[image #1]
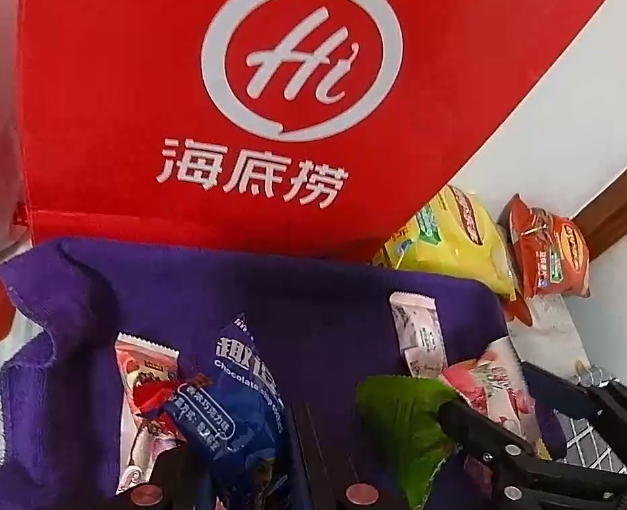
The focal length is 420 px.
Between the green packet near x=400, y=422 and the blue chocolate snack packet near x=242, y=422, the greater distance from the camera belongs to the green packet.
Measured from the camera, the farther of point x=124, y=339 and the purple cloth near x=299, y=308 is the purple cloth near x=299, y=308.
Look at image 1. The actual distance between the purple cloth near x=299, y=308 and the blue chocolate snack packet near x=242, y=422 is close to 17.8 cm.
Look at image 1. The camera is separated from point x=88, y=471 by 14.4 cm.
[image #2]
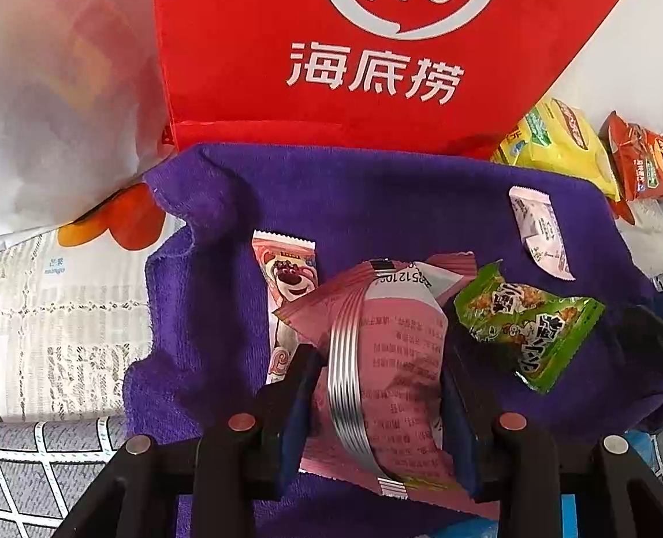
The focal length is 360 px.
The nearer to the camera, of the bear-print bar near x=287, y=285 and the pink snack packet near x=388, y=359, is the pink snack packet.
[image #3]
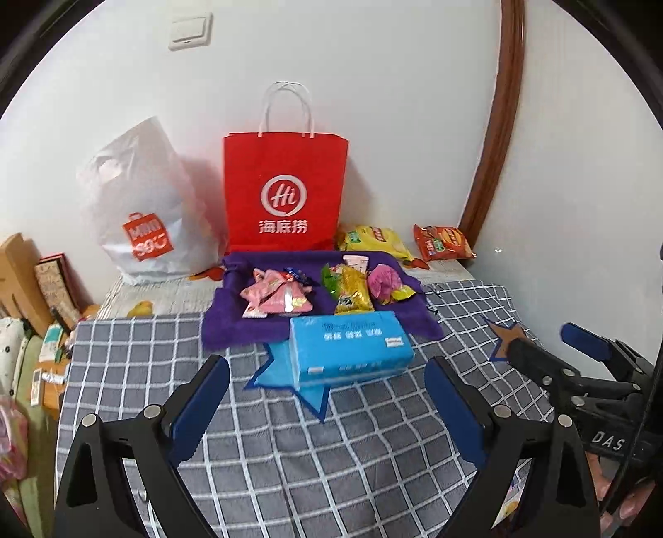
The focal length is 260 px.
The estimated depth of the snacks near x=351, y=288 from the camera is 40.2 cm.
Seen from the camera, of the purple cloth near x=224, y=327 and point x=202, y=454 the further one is the purple cloth near x=224, y=327.
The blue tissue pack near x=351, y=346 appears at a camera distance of 31.4 cm.
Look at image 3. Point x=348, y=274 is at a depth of 40.7 cm.
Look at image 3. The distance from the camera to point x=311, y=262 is 53.9 cm.
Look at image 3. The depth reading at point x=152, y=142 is 28.2 cm.
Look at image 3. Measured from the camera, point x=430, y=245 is 64.3 cm away.
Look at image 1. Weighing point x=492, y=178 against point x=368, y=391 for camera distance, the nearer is point x=368, y=391.
